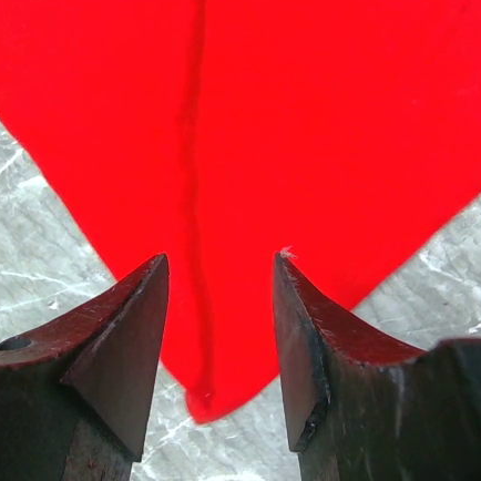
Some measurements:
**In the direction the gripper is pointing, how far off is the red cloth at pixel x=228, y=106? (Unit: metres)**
0.135 metres

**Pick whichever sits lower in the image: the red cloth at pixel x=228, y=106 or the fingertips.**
the fingertips

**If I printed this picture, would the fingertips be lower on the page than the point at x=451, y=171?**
yes

